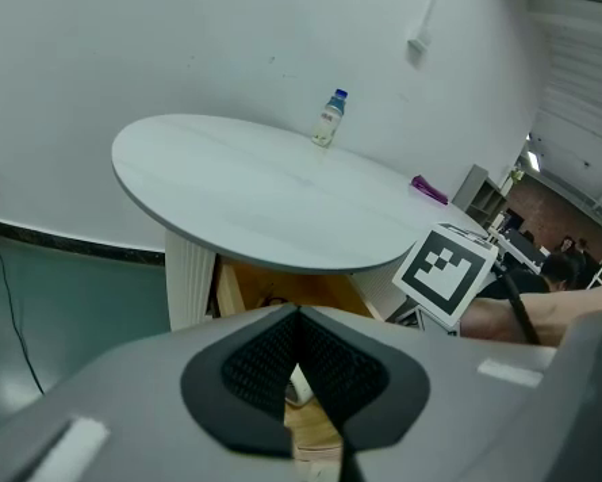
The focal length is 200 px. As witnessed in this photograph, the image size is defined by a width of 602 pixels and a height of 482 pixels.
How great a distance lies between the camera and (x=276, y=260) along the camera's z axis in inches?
5.74

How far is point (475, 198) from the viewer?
132.8cm

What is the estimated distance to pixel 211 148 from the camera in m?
0.275

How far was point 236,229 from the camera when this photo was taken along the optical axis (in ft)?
0.506

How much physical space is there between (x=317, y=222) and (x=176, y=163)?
0.174 meters

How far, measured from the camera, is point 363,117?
0.736 m

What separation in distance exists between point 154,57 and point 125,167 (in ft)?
1.933

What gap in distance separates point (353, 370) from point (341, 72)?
2.789 ft

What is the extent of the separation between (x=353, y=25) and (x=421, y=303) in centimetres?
87.8

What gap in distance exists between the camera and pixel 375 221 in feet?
0.924

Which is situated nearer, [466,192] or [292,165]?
[292,165]

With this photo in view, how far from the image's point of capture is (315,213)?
0.230 metres

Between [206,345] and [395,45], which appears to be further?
[395,45]

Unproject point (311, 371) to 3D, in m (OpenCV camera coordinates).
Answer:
(0.006, 0.070, 0.103)

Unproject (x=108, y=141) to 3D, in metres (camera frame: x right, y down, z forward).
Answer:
(-0.663, -0.315, 0.481)

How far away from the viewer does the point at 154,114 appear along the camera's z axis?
0.489 m

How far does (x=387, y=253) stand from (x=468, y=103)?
1.373 m

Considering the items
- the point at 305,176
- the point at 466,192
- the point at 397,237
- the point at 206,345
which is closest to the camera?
the point at 206,345

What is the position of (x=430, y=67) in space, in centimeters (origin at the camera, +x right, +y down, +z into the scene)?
(62.6, -78.3, 64.9)

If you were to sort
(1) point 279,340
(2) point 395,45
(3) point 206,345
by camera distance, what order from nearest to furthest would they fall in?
(3) point 206,345 < (1) point 279,340 < (2) point 395,45

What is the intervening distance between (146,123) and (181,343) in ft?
1.236

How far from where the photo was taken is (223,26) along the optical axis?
383 mm

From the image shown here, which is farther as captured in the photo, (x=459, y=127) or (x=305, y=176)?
(x=459, y=127)
